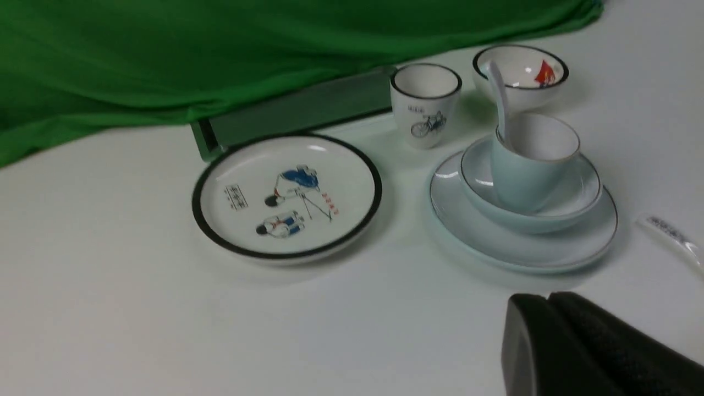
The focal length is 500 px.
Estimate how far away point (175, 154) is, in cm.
57.8
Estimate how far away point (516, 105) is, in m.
0.58
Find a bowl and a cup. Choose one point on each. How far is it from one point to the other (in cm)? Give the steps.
Bowl: pixel (534, 70), depth ≈ 63.0 cm
Cup: pixel (426, 84), depth ≈ 55.8 cm
Gap across the image ≈ 15.0 cm
Depth gap = 63.0 − 55.8 = 7.2 cm
Straight-line distance = √(gap across the image² + depth gap²) = √(15.0² + 7.2²) = 16.6 cm
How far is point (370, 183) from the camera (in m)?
0.50
